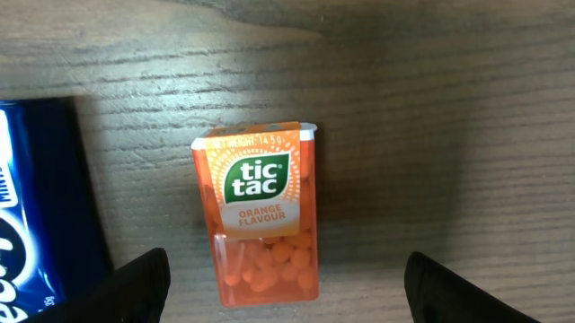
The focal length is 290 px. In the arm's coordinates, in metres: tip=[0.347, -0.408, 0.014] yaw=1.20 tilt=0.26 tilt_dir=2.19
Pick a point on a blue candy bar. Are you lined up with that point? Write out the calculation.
Blue candy bar: at (36, 206)
Spot straight below the gripper: (281, 263)
Error right in the image ≈ -0.077 m
Error up in the image ≈ 0.022 m
Image right, in the arm's axes = (cos(yaw), sin(yaw)) = (cos(1.20), sin(1.20)) = (0.362, 0.932)
Image up, in the arm's axes = (-sin(yaw), cos(yaw)) = (-0.932, 0.362)
Move = error right × image right + error up × image up = -0.077 × (0.362, 0.932) + 0.022 × (-0.932, 0.362) = (-0.048, -0.064) m
Goal = tip + move = (0.347, -0.408) + (-0.048, -0.064) = (0.299, -0.472) m
Distance to move = √((-0.048)² + (-0.064)²) = 0.080 m
Lined up (within 0.02 m)? 0.080 ≥ 0.02, so no
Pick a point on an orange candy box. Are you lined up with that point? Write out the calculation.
Orange candy box: at (261, 211)
Spot straight below the gripper: (281, 263)
Error right in the image ≈ -0.007 m
Error up in the image ≈ 0.020 m
Image right, in the arm's axes = (cos(yaw), sin(yaw)) = (cos(1.20), sin(1.20)) = (0.362, 0.932)
Image up, in the arm's axes = (-sin(yaw), cos(yaw)) = (-0.932, 0.362)
Move = error right × image right + error up × image up = -0.007 × (0.362, 0.932) + 0.020 × (-0.932, 0.362) = (-0.021, 0.001) m
Goal = tip + move = (0.347, -0.408) + (-0.021, 0.001) = (0.326, -0.407) m
Distance to move = √((-0.021)² + 0.001²) = 0.021 m
Lined up (within 0.02 m)? 0.021 ≥ 0.02, so no
